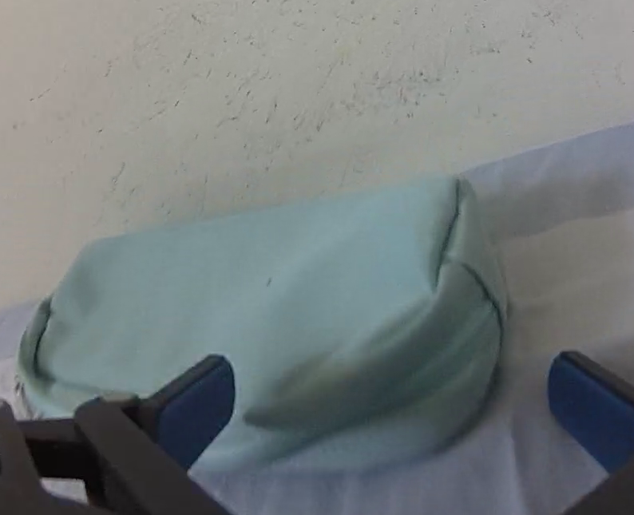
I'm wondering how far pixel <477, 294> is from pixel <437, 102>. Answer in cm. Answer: 12.0 cm
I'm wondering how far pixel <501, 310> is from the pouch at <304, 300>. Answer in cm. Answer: 5.7 cm
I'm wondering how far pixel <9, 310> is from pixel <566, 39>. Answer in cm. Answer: 36.9 cm
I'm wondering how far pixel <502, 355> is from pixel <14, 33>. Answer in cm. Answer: 25.6 cm
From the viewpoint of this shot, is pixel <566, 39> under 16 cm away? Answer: no
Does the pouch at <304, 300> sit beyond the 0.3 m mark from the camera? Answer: no
